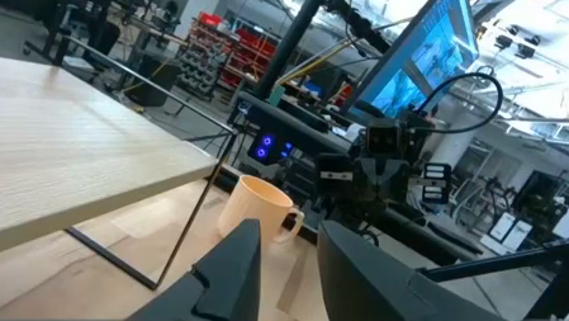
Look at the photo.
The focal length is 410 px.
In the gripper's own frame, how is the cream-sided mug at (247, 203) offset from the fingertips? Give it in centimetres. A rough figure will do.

Move the gripper 2 cm to the left, 16 cm down and 37 cm forward.

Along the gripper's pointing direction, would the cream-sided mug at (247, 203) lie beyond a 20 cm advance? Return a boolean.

True

